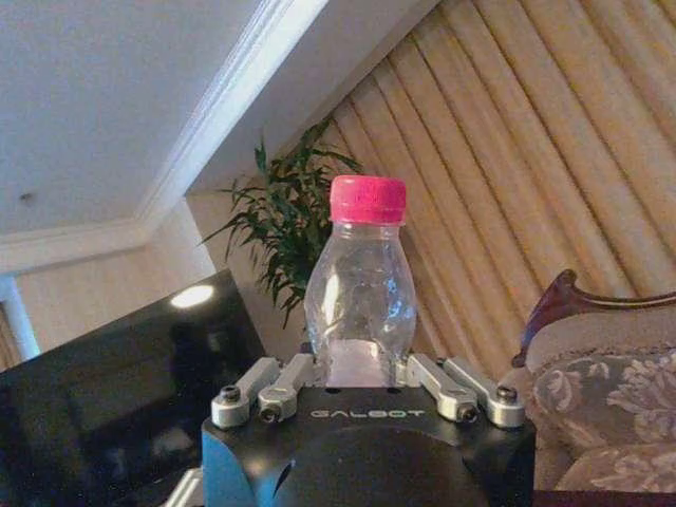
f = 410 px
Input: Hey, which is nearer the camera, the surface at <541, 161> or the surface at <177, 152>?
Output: The surface at <541, 161>.
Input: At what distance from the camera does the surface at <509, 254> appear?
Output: ~2.17 m.
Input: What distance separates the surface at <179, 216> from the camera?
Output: ~2.87 m.
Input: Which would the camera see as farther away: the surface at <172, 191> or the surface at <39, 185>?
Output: The surface at <172, 191>.
